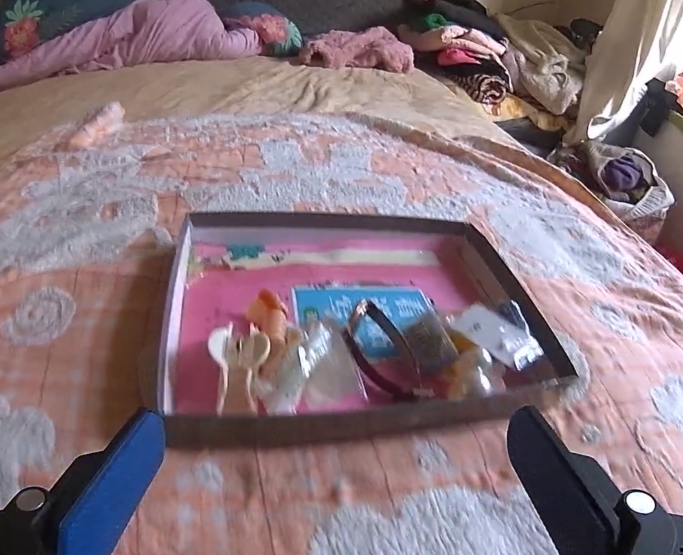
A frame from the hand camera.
closest to lens, the point at (530, 276) or the shallow dark-walled box at (321, 431) = The shallow dark-walled box at (321, 431).
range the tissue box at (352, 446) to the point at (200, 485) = Not in view.
the point at (443, 178) z-depth = 65.6 centimetres.
distant one of the point at (412, 38), the point at (455, 422) = The point at (412, 38).
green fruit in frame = False.
